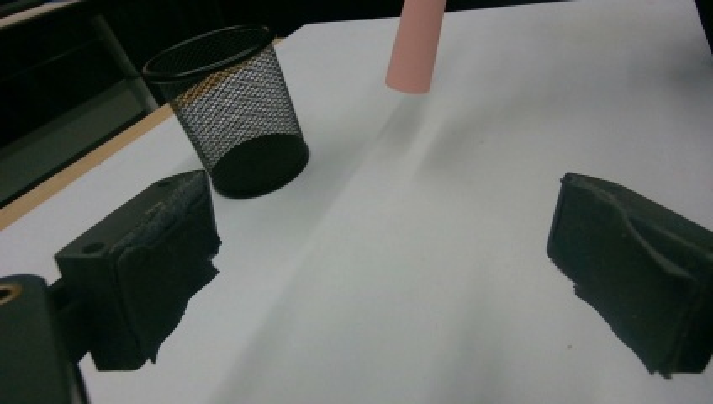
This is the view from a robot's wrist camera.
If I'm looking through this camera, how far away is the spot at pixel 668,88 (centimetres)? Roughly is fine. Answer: 28
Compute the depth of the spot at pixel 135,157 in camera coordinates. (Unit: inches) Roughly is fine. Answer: 15
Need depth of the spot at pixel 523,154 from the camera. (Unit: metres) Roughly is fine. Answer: 0.25
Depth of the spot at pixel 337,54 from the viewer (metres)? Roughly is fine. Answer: 0.48
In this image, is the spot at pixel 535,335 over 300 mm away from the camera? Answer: no
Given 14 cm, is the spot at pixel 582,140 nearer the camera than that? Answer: no
